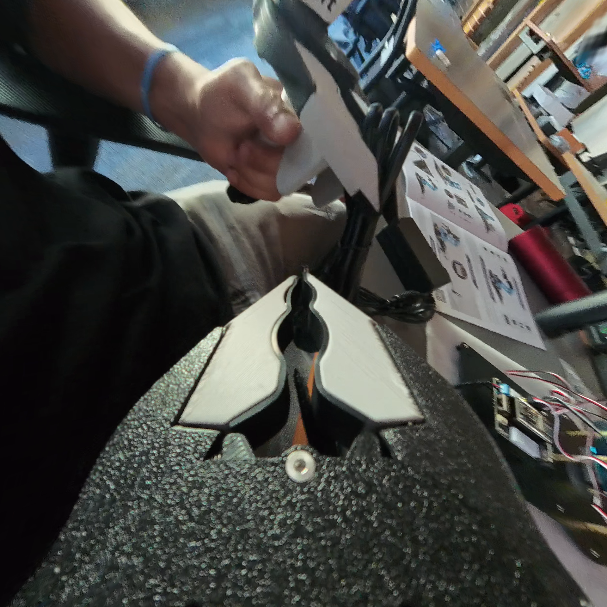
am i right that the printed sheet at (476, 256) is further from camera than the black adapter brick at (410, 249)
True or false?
true

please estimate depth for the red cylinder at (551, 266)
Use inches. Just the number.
20.0

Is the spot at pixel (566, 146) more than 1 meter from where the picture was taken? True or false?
true

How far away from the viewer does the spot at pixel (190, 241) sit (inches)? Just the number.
10.5

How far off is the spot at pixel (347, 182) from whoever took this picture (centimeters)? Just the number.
12.4

